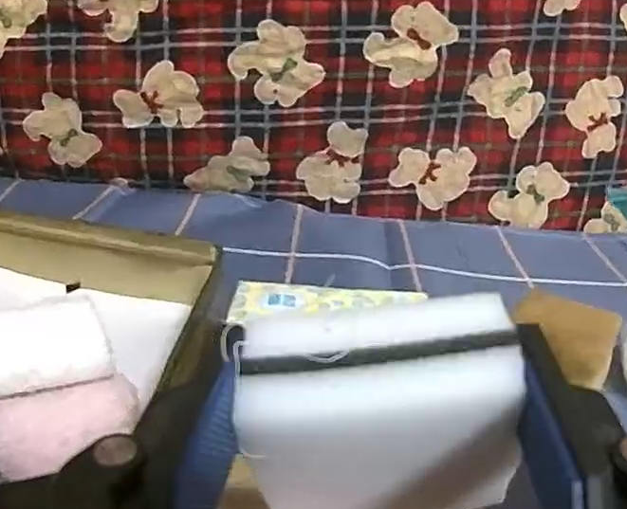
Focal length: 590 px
Question: Does the camera see the spot at pixel [141, 250] from a shorter distance than the white sponge block at [381, 386]?
Answer: No

Question: In the actual world, the spot at pixel [72, 21] is how far from the white sponge block at [381, 386]?
Answer: 44.2 centimeters

Question: How much distance lies between the spot at pixel [201, 414] and the open gold tin box at [91, 240], point to point?
Answer: 25.1 centimeters

Question: What depth would a depth sensor at the camera report for the open gold tin box at [91, 240]?
Answer: 31.7 centimeters

Question: So how far away from us is the spot at pixel [201, 414] in this picture?
Answer: 9.4 centimeters

Question: Looking at this photo, what's the depth of the spot at pixel [12, 205]?
Answer: 44.9 centimeters

Question: How far apart are the spot at pixel [12, 205] and the spot at pixel [388, 386] in real space, point to point?
Answer: 44.5 centimeters

Question: Can you see whether the spot at pixel [360, 99] or the spot at pixel [388, 386] is farther from the camera?
Answer: The spot at pixel [360, 99]

